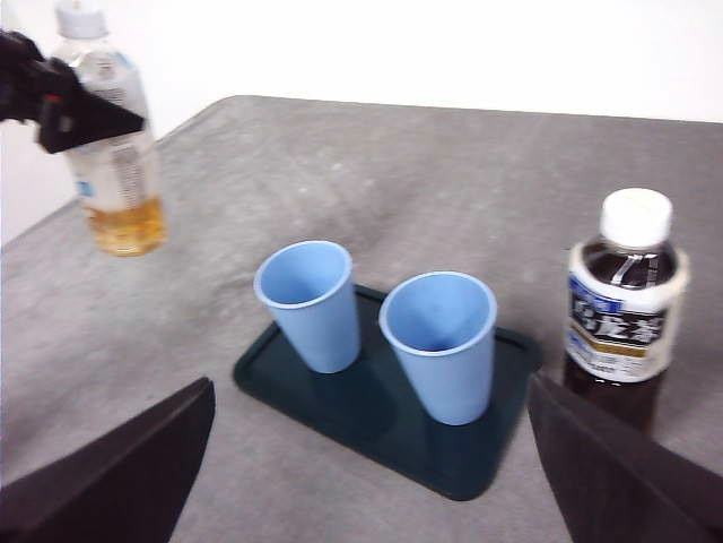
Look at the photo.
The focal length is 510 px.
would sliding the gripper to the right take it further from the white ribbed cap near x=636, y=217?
nope
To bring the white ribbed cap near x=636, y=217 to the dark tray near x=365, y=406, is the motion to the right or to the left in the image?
left
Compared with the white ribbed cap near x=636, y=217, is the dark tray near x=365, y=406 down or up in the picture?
down
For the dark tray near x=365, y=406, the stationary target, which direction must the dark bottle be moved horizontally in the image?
left
